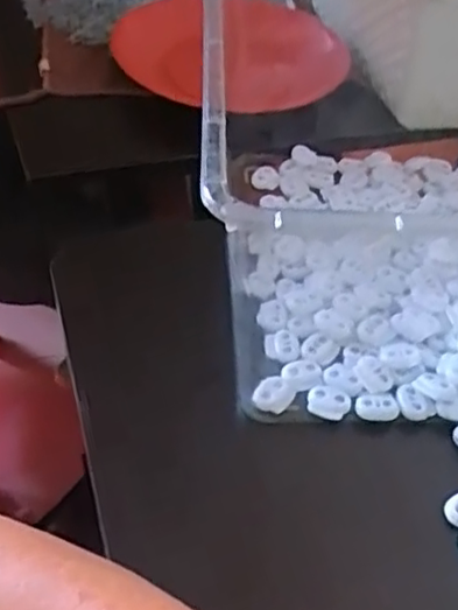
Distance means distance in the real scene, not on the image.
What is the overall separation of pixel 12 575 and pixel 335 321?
227mm

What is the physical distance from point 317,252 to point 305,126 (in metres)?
0.157

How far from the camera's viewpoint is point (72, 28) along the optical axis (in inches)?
27.79

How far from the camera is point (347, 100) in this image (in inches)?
24.29

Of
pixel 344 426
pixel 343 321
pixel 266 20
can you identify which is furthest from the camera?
pixel 266 20

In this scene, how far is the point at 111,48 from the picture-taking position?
67.2cm

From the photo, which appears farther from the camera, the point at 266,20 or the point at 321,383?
the point at 266,20

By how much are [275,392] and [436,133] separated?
0.341 m

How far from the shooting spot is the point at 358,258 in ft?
1.511

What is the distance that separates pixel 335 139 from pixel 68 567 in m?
0.416

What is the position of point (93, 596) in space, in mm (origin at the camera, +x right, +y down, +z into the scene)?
(-46, 99, 251)

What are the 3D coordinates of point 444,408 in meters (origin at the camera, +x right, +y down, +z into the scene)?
(0.114, 0.055, 0.384)

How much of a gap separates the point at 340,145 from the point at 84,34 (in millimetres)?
272

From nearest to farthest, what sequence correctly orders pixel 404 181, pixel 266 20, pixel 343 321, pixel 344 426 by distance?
pixel 344 426
pixel 343 321
pixel 404 181
pixel 266 20

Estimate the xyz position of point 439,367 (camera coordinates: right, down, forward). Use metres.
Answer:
(0.115, 0.034, 0.398)

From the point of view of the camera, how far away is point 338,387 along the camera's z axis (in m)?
0.390

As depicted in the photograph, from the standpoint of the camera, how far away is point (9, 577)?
0.259 meters

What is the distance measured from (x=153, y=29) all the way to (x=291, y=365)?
0.415 m

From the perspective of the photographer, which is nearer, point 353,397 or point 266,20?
point 353,397

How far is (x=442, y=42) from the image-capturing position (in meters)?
0.555

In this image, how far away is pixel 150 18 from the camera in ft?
2.221

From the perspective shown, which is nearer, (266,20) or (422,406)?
(422,406)

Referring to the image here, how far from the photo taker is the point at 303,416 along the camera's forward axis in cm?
38.2
